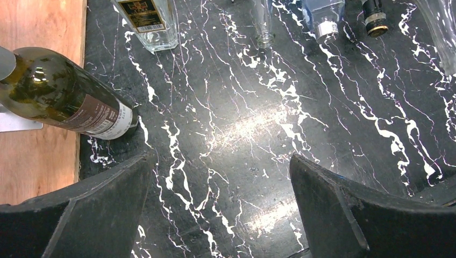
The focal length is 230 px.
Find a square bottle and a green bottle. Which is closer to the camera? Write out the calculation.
Square bottle: at (158, 29), depth: about 36.6 cm
Green bottle: at (54, 91), depth: about 21.9 cm
Depths: 21.9 < 36.6
Closer: green bottle
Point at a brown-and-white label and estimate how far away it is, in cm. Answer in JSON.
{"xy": [102, 115], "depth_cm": 29.0}
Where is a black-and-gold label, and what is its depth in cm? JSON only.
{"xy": [141, 13], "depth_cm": 32.4}
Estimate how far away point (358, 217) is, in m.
0.077
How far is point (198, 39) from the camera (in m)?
0.431
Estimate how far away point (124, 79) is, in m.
0.423
